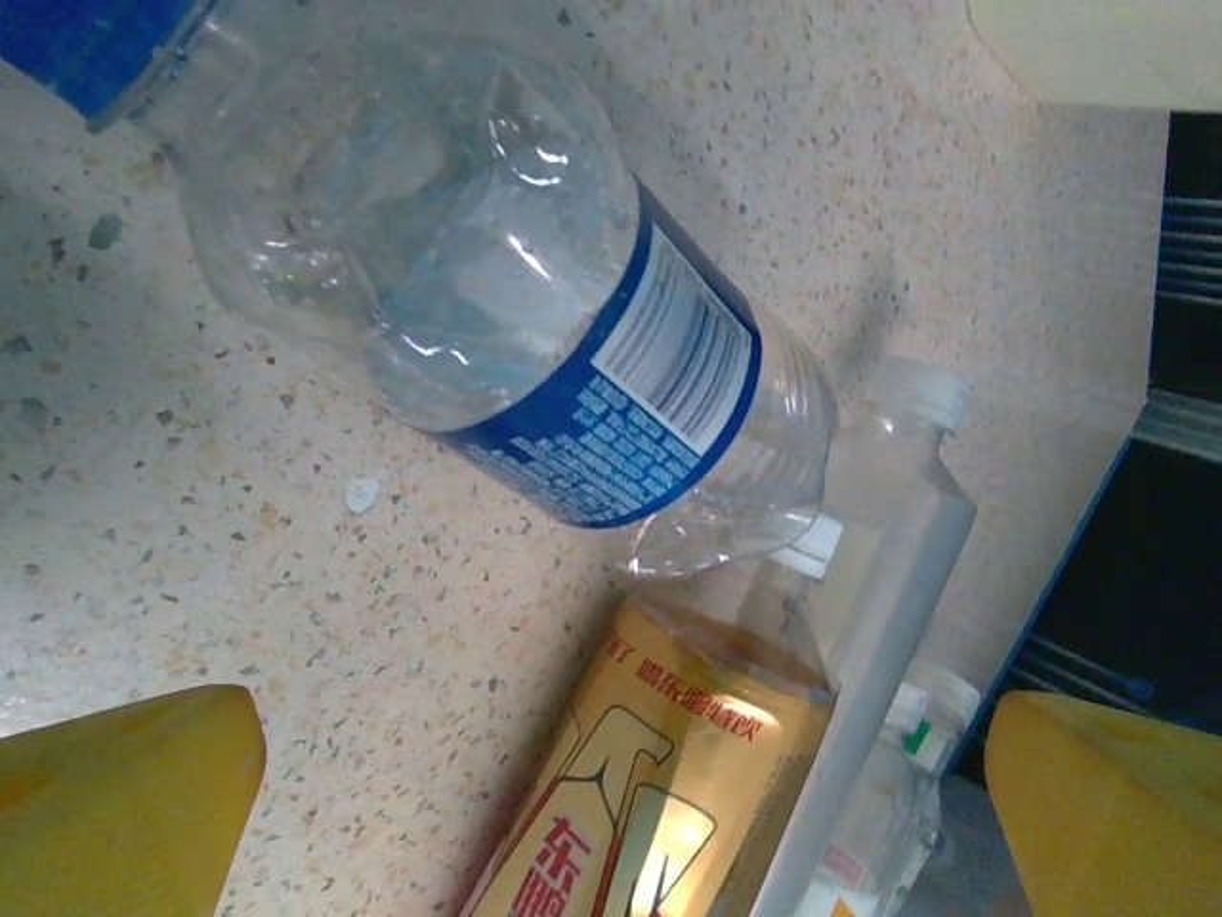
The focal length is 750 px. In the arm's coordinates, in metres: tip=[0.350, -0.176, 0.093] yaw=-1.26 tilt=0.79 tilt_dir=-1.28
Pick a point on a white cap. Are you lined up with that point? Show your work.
White cap: pixel (909, 386)
Going straight down, the gripper lands at: (326, 498)
Offset right in the image ≈ 0.176 m
Offset up in the image ≈ -0.018 m (as if seen from straight overhead; perspective puts the point's pixel above the landing spot)
Image right, in the arm's axes = (cos(yaw), sin(yaw)) = (cos(-1.26), sin(-1.26)) = (0.306, -0.952)
Image up, in the arm's axes = (-sin(yaw), cos(yaw)) = (0.952, 0.306)
Move = offset right · image right + offset up · image up = 0.176 · (0.306, -0.952) + (-0.018) · (0.952, 0.306) = (0.037, -0.173) m
New position = tip + move = (0.350, -0.176) + (0.037, -0.173) = (0.387, -0.349) m
Length of the move = √(0.037² + (-0.173)²) = 0.177 m
Lined up (within 0.02 m)? 0.177 ≥ 0.02, so no
